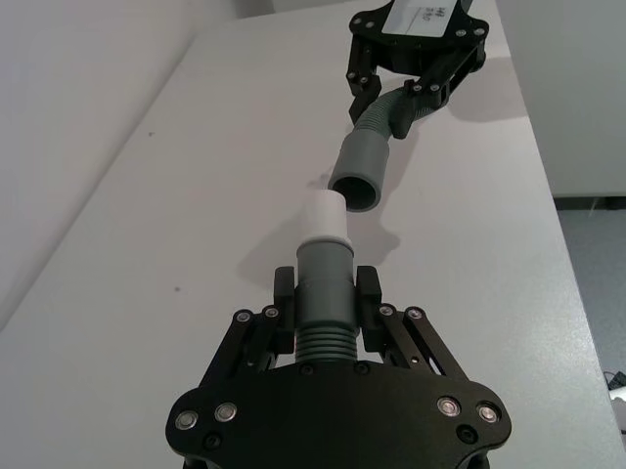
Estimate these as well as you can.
Prompt: Point column 51, row 368 and point column 327, row 348: which is further from the camera?
Response: point column 51, row 368

Prompt: What's the range from the camera to point column 56, row 428 (m)? Round it.
Response: 0.25 m

Prompt: Tell me if point column 207, row 393 is nearer to the camera than 0.041 m.
Response: no

Prompt: I want to know how far point column 485, row 142 is from the camera. Give it in m. Round it.
Response: 0.40 m

